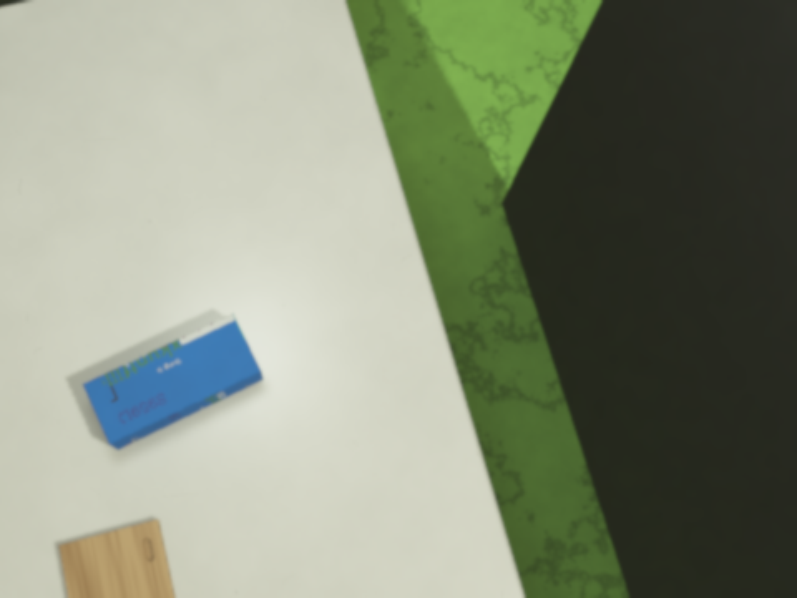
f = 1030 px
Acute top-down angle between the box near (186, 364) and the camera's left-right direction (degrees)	27
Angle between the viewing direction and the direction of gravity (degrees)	16
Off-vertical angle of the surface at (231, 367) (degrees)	90
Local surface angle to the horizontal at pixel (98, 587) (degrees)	0
